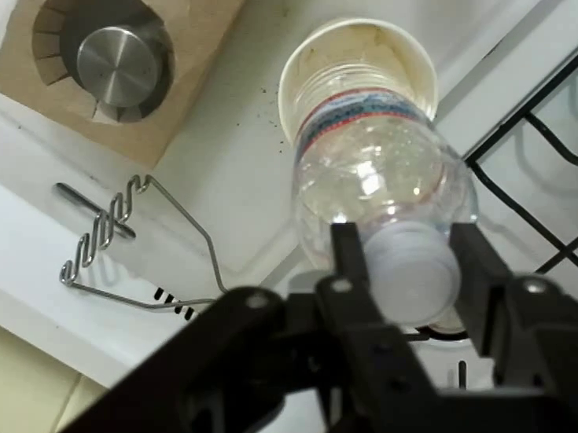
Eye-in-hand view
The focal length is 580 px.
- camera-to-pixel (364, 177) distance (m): 0.190
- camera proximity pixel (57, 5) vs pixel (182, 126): pixel (57, 5)
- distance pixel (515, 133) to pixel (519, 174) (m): 0.041
